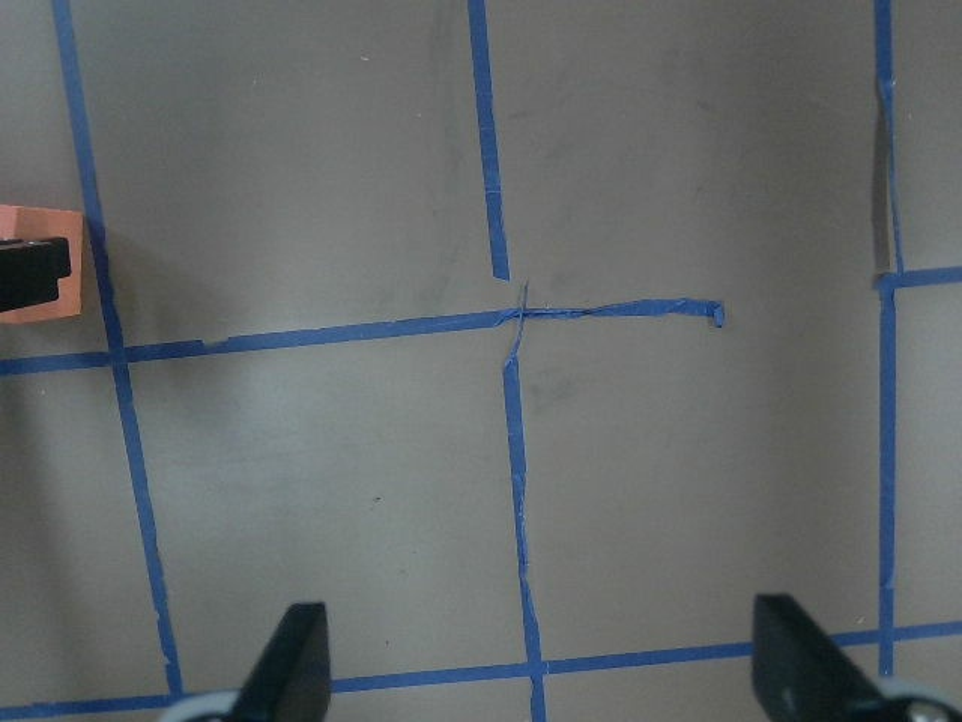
The fingertips would draw even with the orange block at pixel (32, 224) after a forward move of twenty-three centimetres.
In this image, the orange block at pixel (32, 224) sits on the gripper's left.
In the wrist camera image, pointing straight at the orange block at pixel (32, 224) requires the gripper to move up.
